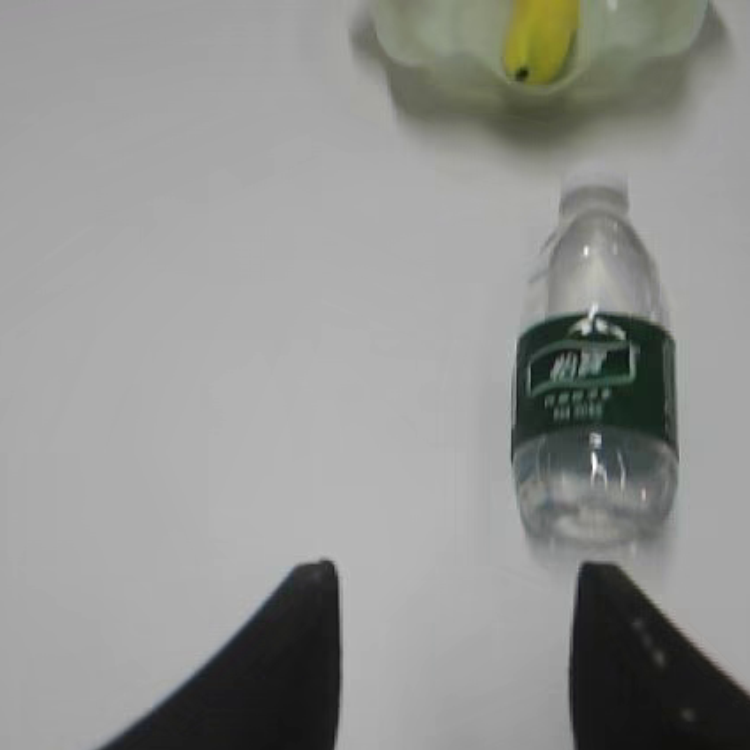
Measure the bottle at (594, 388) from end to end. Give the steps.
True span: about 17.4 cm
Edge pixels: (594, 168), (594, 545)
Span in the image = 545 - 168 = 377 px
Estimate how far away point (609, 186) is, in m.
0.40
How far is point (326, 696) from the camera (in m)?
0.11
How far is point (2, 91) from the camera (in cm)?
49.2
